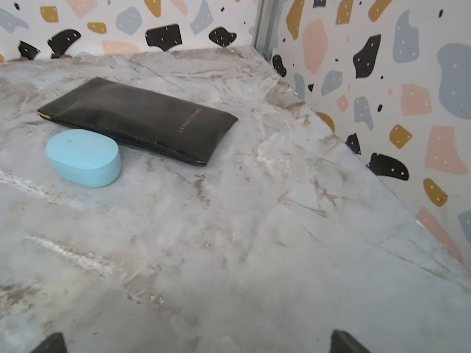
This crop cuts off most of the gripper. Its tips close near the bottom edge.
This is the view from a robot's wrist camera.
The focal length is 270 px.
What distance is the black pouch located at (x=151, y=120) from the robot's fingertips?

The black pouch located at (x=151, y=120) is located 18.8 centimetres from the end effector's fingertips.

